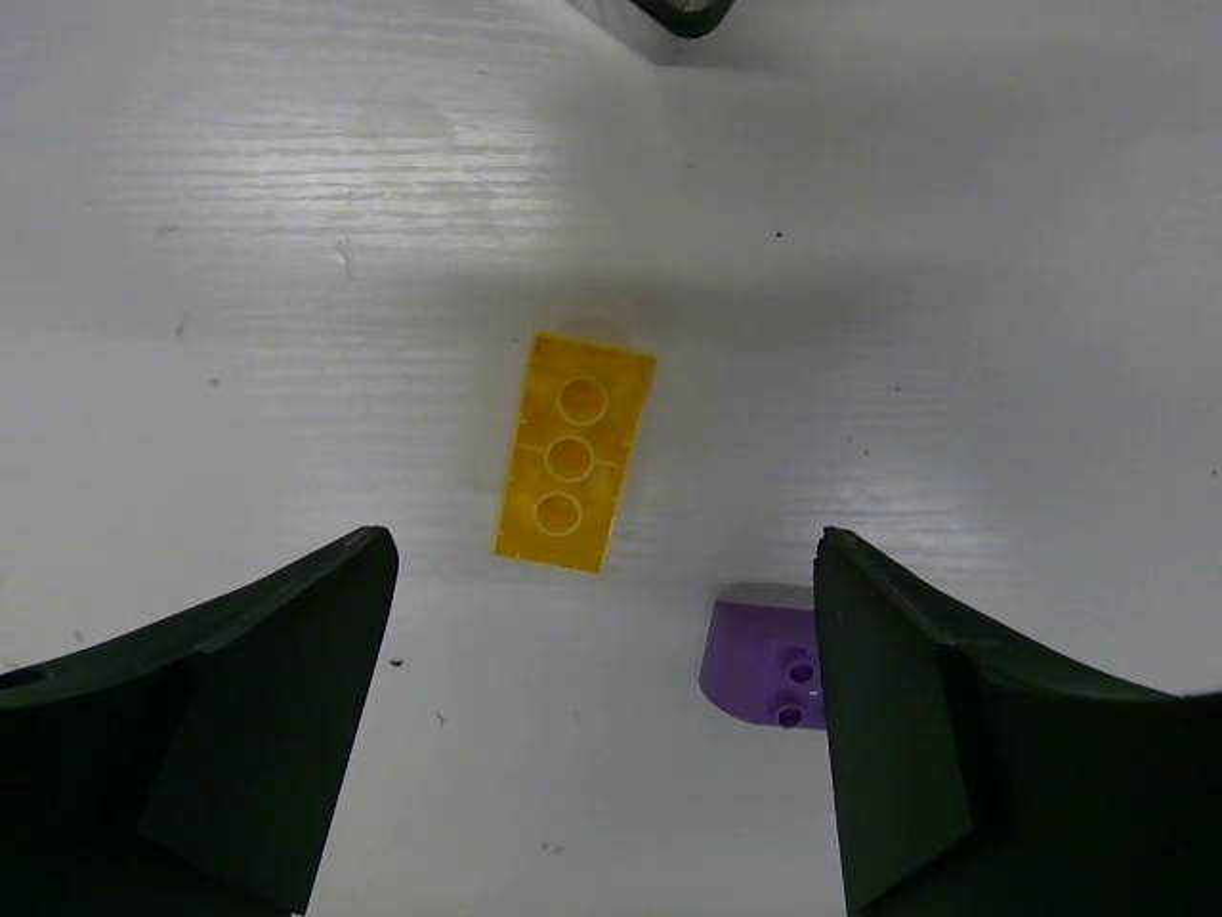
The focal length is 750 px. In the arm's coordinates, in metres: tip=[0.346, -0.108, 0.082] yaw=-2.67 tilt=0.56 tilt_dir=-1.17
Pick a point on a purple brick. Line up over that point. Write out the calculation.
Purple brick: at (774, 669)
Spot straight below the gripper: (581, 471)
Offset right in the picture ≈ 0.057 m
Offset up in the picture ≈ -0.065 m
Picture right, in the arm's axes = (cos(yaw), sin(yaw)) = (cos(-2.67), sin(-2.67)) = (-0.891, -0.454)
Picture up, in the arm's axes = (-sin(yaw), cos(yaw)) = (0.454, -0.891)
Move = offset right × picture right + offset up × picture up = 0.057 × (-0.891, -0.454) + (-0.065) × (0.454, -0.891) = (-0.080, 0.032) m
Goal = tip + move = (0.346, -0.108) + (-0.080, 0.032) = (0.266, -0.076) m
Distance to move = √((-0.080)² + 0.032²) = 0.086 m
Lined up before the move (within 0.02 m)? 0.086 ≥ 0.02, so no
